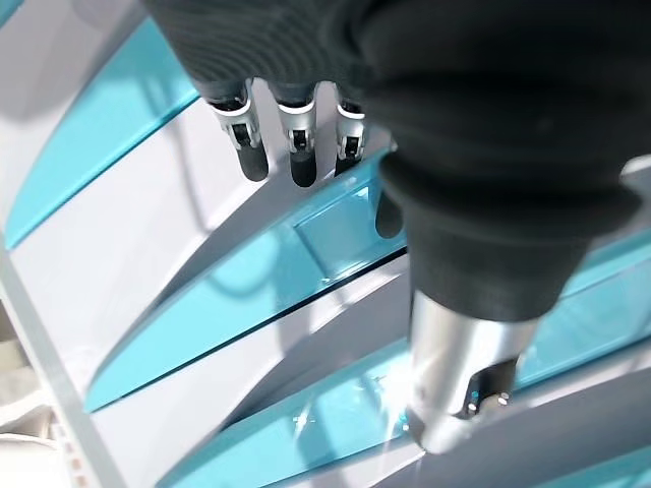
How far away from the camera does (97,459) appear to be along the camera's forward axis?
0.15m

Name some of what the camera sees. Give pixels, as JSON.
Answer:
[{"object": "blue drawer fronts", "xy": [255, 286]}]

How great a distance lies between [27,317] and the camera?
0.506 feet
